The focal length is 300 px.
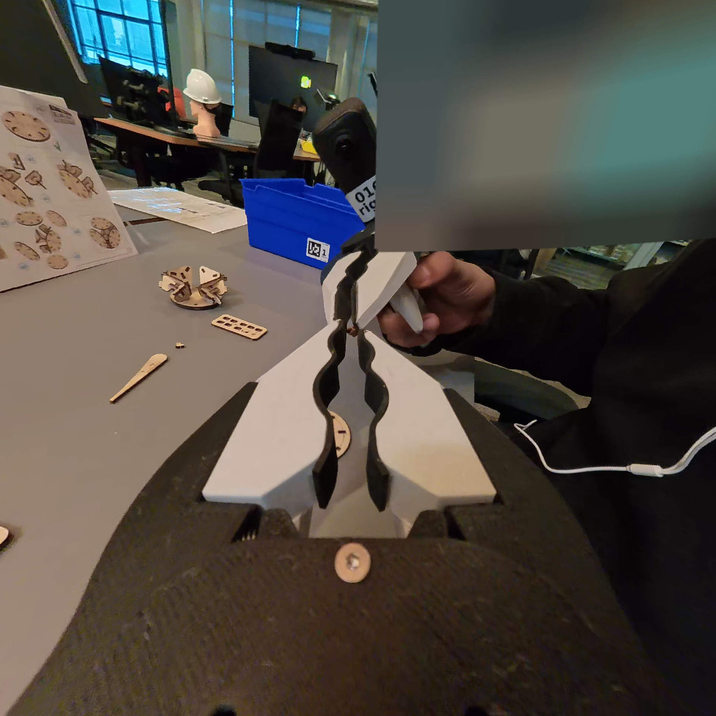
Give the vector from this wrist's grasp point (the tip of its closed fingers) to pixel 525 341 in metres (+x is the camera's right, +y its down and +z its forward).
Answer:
(0.167, -0.002, 0.146)

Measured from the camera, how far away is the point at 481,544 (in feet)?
0.185

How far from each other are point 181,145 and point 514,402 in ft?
8.363

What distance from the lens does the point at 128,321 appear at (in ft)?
0.955

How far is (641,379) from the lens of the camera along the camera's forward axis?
0.677ft

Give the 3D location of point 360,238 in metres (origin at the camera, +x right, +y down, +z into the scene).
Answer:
(0.002, -0.095, 0.237)

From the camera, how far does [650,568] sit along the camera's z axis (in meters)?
0.148

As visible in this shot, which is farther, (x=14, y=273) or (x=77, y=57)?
(x=77, y=57)

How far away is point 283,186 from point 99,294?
1.276ft

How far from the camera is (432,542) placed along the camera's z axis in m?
0.053

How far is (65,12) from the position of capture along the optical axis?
4.483m

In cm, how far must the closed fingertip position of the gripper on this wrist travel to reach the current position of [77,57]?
53.0

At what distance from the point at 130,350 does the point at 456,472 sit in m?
0.292

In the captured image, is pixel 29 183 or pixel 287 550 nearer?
pixel 287 550

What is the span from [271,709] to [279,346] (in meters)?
0.287

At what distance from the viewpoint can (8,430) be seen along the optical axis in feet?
0.597

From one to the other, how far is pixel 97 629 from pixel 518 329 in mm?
324

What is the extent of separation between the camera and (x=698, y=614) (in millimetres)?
128

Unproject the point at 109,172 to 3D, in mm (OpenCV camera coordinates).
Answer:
(-2811, -2105, 3402)

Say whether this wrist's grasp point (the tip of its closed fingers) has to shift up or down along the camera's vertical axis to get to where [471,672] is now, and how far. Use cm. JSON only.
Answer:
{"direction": "down", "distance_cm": 5.6}

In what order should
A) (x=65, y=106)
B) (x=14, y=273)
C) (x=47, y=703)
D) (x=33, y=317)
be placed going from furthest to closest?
1. (x=65, y=106)
2. (x=14, y=273)
3. (x=33, y=317)
4. (x=47, y=703)

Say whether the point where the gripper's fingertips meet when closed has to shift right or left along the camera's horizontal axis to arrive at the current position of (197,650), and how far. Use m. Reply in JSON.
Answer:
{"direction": "left", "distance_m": 0.022}

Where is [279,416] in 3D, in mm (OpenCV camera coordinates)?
(-22, 16, 84)

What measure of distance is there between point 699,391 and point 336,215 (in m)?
0.425

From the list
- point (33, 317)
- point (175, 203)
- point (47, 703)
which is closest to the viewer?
point (47, 703)

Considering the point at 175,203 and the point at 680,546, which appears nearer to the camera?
the point at 680,546

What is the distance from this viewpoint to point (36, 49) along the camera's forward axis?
0.326 meters
